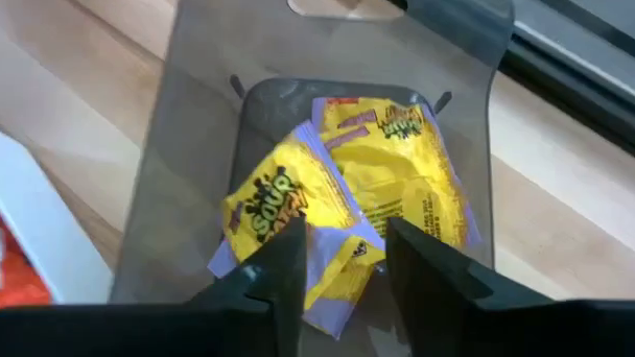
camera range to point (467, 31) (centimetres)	15
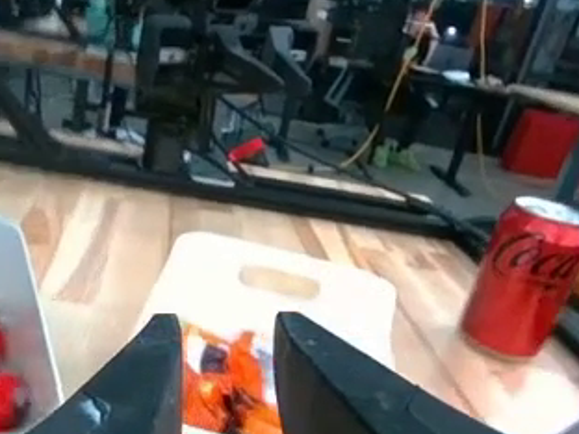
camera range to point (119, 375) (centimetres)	8
